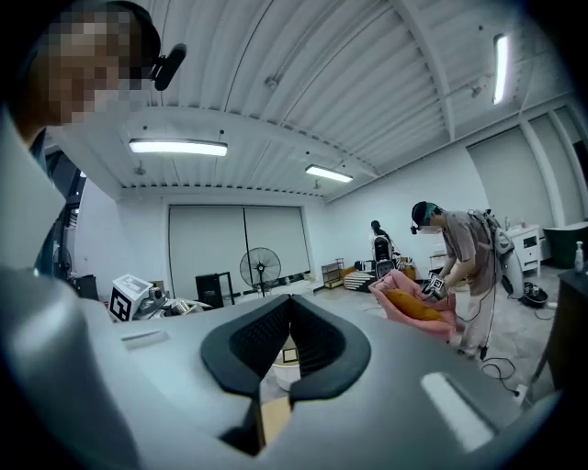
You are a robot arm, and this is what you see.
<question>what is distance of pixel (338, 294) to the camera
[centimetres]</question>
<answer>roughly 324.6 centimetres</answer>
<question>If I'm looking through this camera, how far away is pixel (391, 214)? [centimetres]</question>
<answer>roughly 307.8 centimetres</answer>
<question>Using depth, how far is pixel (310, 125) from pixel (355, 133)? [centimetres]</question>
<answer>roughly 81.6 centimetres</answer>
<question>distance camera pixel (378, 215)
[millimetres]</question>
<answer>roughly 3366 millimetres</answer>
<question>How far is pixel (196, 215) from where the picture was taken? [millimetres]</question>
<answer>roughly 2909 millimetres</answer>
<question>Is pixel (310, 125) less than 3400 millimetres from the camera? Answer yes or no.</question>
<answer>yes</answer>
